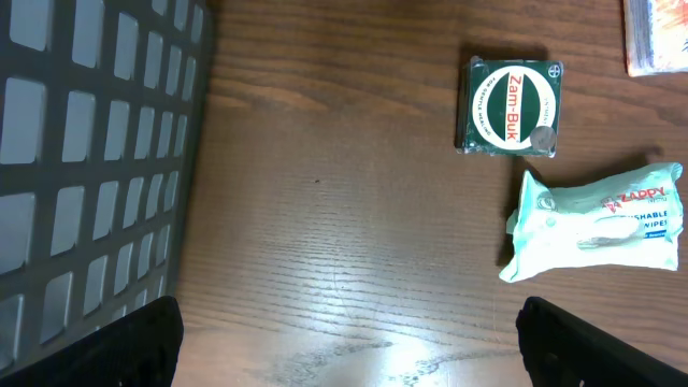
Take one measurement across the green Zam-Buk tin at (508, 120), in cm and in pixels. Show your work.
Real span ~ 6.2 cm
Opposite edges: (507, 154), (512, 60)
Apparent span = sqrt((512 - 507)**2 + (154 - 60)**2) = 94 px
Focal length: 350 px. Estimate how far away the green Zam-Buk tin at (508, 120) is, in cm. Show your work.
Depth = focal length * real span / apparent span = 350 * 6.2 / 94 = 23.1 cm
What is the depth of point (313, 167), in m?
0.27
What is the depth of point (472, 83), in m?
0.23
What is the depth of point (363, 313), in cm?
28.0
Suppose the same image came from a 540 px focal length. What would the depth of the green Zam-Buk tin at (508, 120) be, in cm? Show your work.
Depth = focal length * real span / apparent span = 540 * 6.2 / 94 = 35.6 cm
